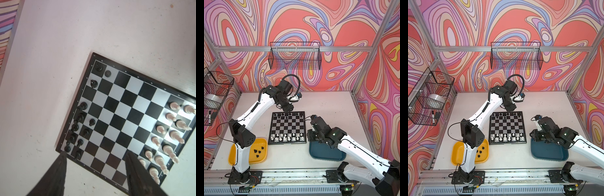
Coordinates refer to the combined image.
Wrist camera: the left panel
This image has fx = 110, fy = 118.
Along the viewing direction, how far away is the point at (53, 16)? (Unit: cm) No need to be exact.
about 30cm
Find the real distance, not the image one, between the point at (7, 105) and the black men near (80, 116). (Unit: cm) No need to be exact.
about 27cm
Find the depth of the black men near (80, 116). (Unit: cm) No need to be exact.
about 29cm
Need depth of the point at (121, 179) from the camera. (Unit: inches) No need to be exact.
about 12in
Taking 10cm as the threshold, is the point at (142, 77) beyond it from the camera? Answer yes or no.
yes
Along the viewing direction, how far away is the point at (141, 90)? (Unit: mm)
about 265mm
